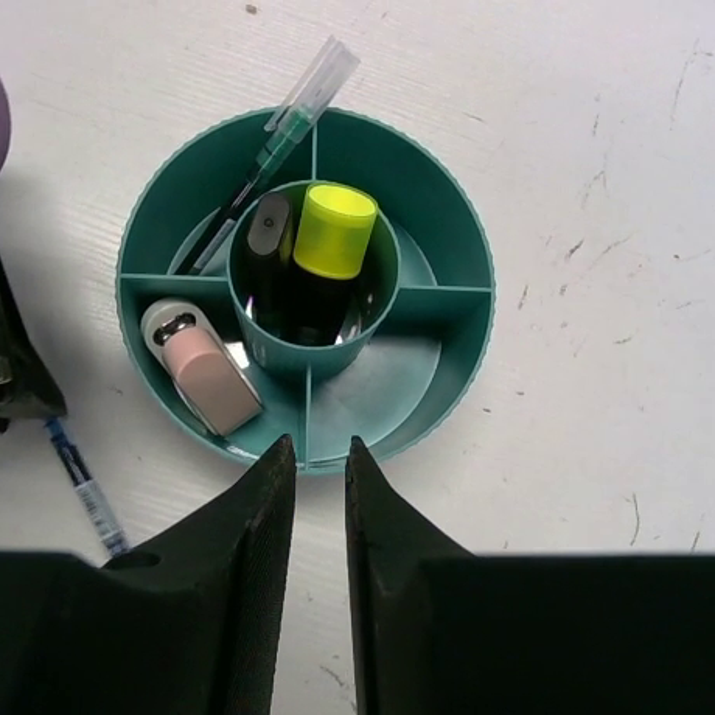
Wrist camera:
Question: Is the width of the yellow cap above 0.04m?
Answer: no

